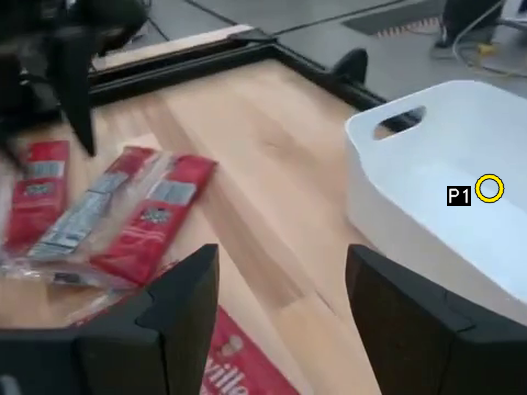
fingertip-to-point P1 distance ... 11 in
